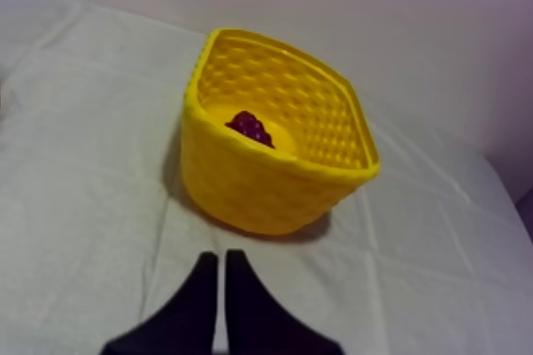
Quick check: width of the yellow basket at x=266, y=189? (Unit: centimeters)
16 cm

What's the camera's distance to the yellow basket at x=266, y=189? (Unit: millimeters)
288 mm

